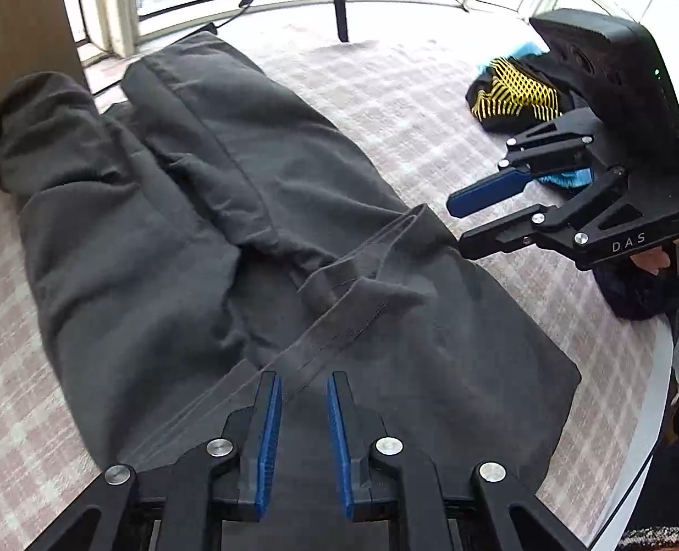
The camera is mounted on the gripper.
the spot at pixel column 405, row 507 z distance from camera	5.4 cm
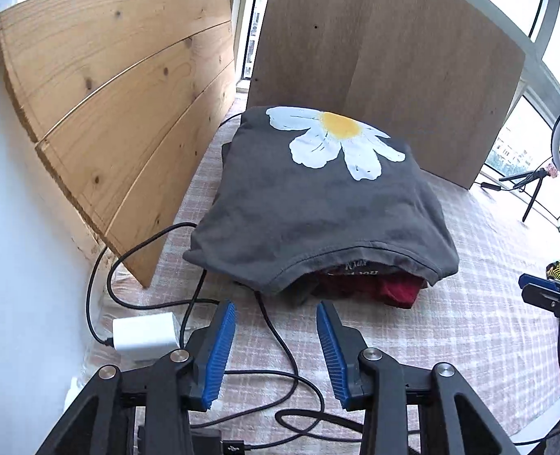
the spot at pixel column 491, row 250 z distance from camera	34.5 cm
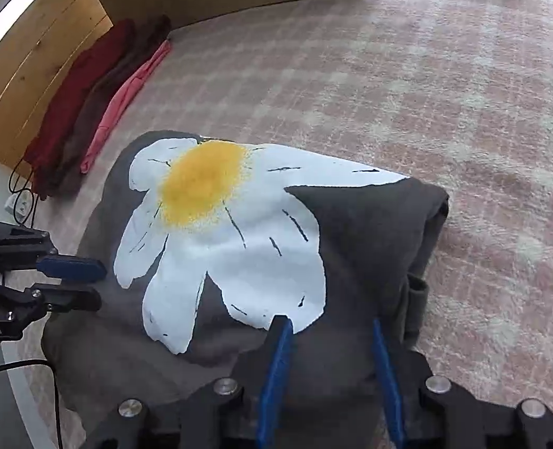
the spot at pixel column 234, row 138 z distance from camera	24.7 cm
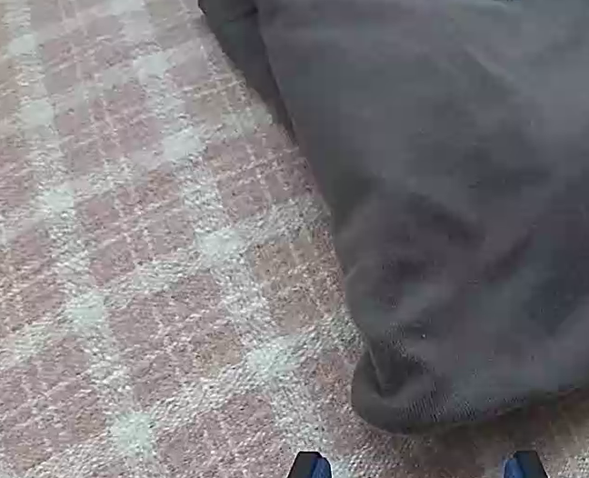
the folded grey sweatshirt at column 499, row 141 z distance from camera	15.4 cm
